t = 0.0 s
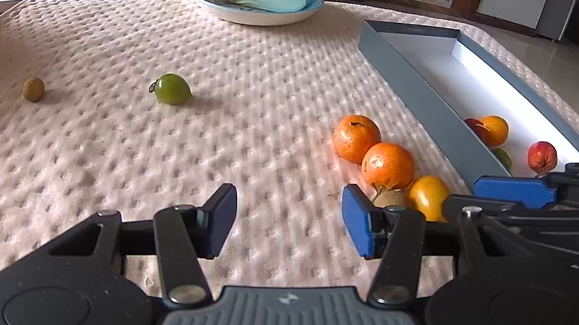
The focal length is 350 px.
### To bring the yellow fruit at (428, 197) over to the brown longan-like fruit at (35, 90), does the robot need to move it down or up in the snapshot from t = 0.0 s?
up

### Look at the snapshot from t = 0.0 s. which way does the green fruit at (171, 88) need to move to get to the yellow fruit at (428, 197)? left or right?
right

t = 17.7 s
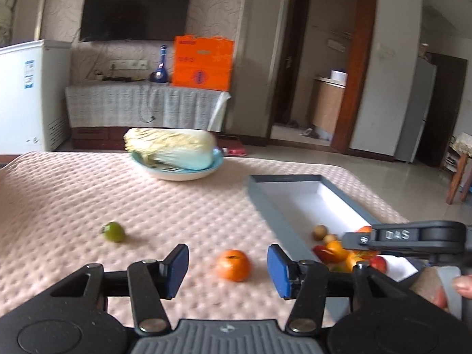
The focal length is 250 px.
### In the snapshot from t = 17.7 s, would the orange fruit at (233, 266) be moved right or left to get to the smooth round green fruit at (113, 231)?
left

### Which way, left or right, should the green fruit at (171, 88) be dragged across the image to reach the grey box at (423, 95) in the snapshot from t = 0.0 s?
right

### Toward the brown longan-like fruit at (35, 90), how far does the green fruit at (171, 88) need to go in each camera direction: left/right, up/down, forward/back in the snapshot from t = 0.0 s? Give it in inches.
left: 5.5 inches, down: 0.0 inches, back: 1.0 inches

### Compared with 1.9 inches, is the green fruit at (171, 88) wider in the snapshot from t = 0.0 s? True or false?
false

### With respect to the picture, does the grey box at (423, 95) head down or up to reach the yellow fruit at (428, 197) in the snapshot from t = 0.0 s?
down

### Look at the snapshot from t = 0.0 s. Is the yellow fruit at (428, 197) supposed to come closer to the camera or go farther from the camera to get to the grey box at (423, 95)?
farther

